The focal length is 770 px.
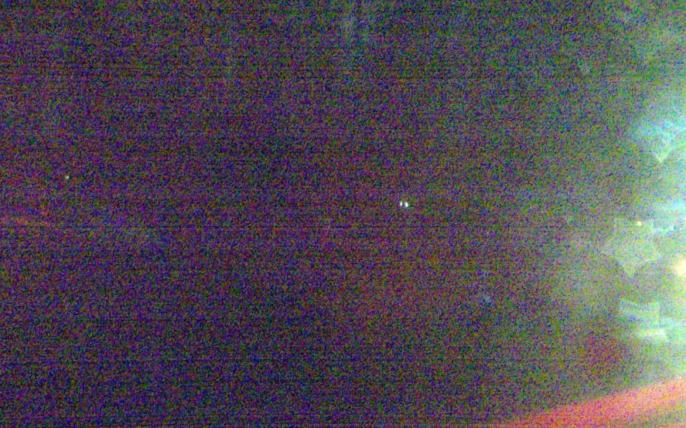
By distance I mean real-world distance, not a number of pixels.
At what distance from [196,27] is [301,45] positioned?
4.91 ft

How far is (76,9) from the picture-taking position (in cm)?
496

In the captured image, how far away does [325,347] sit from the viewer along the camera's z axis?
21802 mm

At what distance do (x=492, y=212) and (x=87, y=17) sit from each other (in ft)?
11.2

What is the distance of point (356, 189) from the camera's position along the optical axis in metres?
6.03

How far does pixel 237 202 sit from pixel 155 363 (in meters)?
13.3

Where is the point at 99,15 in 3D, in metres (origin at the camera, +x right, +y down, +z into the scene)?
(-1.53, -1.21, 4.96)

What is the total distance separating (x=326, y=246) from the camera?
5.31 m

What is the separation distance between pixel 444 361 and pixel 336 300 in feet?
68.4

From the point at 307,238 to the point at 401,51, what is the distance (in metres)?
2.15

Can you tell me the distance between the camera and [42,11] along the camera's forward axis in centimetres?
569

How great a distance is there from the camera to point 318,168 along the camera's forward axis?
18.0ft

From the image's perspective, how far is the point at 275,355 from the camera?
27.4 m

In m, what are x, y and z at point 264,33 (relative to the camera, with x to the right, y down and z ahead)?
(-0.54, -1.21, 5.40)

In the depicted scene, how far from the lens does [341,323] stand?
5386 mm

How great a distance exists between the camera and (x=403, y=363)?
25.3m

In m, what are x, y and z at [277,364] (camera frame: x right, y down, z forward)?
(-2.18, 4.92, 26.15)
